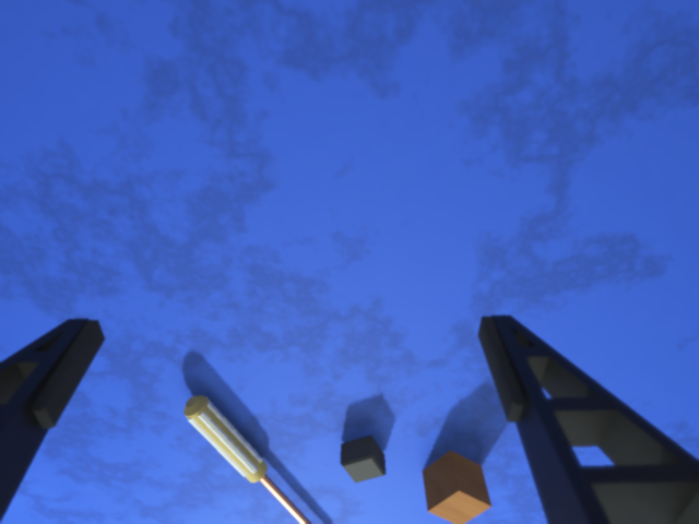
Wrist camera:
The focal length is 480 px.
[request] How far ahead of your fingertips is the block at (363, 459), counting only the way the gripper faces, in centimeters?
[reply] 7.5 cm
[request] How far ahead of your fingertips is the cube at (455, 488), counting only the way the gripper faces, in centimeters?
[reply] 6.6 cm
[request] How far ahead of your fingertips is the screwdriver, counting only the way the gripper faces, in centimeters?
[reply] 7.9 cm
